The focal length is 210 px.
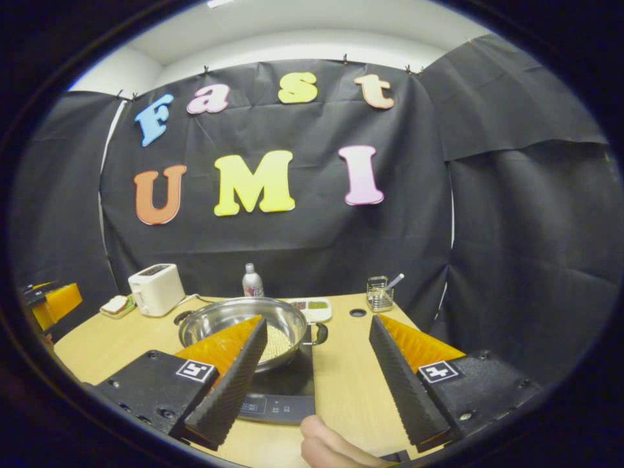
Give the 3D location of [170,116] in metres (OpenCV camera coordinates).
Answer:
(-0.751, -0.707, 0.737)

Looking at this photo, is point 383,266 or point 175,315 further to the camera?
point 383,266

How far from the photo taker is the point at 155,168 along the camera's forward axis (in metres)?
0.765

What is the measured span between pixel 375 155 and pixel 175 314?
1.086m

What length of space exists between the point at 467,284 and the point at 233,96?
1.500 meters

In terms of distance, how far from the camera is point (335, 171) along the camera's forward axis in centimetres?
85.6

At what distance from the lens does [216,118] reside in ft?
2.587

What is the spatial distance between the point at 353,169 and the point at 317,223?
12.00 inches

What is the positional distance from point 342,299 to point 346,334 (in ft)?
0.729

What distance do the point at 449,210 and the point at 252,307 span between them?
92.4cm

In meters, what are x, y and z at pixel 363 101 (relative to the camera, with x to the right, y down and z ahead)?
(0.246, -0.749, 0.825)

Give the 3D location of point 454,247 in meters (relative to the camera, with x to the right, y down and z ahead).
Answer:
(0.665, 0.067, 0.822)

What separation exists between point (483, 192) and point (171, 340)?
121.8cm

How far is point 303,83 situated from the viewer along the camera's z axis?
0.822 metres

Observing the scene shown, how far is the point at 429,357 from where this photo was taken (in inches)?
3.02

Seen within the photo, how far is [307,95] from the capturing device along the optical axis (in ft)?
2.729

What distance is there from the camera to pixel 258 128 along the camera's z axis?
836 mm

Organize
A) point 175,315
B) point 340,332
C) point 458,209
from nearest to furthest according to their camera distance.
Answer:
1. point 340,332
2. point 175,315
3. point 458,209

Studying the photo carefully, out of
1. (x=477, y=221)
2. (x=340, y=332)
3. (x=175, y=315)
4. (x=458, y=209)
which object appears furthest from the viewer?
(x=458, y=209)

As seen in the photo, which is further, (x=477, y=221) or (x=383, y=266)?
(x=383, y=266)

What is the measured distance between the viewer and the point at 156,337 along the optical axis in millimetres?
418

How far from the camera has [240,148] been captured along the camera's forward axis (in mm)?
838
